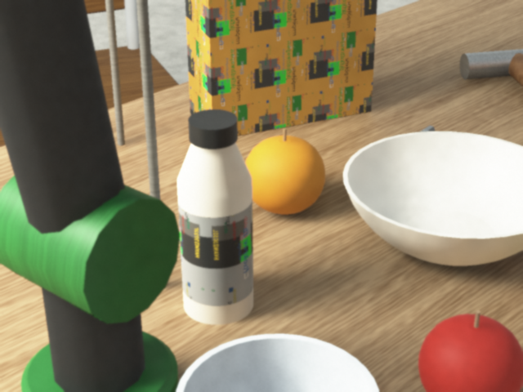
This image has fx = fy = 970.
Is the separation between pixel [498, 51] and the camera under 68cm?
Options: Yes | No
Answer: No
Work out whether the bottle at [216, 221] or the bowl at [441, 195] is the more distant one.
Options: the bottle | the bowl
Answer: the bowl
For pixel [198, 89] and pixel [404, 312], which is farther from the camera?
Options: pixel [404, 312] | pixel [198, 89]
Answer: pixel [198, 89]
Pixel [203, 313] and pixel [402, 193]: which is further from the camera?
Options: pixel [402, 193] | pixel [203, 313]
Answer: pixel [402, 193]
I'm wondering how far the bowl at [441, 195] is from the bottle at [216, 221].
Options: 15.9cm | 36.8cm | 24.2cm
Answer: 24.2cm
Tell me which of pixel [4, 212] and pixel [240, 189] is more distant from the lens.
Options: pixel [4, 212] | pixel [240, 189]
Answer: pixel [240, 189]
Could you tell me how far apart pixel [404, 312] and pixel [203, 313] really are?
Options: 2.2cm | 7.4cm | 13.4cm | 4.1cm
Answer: 13.4cm
